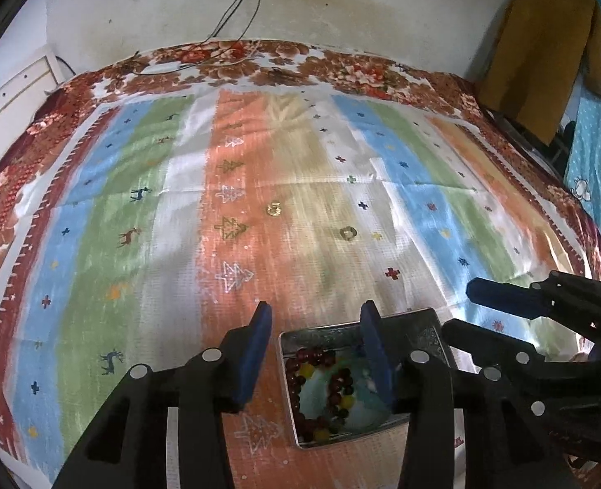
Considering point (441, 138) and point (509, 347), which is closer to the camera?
point (509, 347)

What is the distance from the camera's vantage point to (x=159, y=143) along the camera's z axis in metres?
0.410

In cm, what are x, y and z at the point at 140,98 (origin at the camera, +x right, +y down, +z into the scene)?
(-46.3, -41.2, 52.9)

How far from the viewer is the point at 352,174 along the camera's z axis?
0.414 m

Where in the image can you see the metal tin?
(432,326)

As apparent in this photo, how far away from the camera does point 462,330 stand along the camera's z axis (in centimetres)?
10.8

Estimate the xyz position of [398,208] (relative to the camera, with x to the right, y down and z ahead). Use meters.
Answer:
(0.157, -0.059, 0.384)

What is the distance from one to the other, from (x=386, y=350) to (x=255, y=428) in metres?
0.173

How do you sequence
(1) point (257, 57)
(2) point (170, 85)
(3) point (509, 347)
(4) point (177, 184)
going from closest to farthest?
(3) point (509, 347) < (4) point (177, 184) < (2) point (170, 85) < (1) point (257, 57)

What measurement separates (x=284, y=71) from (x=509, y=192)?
79.4 cm

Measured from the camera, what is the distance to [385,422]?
7.41 inches

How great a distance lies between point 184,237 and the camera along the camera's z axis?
294 mm

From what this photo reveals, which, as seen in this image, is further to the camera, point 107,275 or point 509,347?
point 107,275

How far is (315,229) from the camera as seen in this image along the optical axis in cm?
33.5

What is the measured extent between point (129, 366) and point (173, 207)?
0.217 meters

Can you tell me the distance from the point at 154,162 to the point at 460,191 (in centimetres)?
60.6

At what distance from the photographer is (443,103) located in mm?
829

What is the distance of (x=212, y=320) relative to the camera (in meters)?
0.238
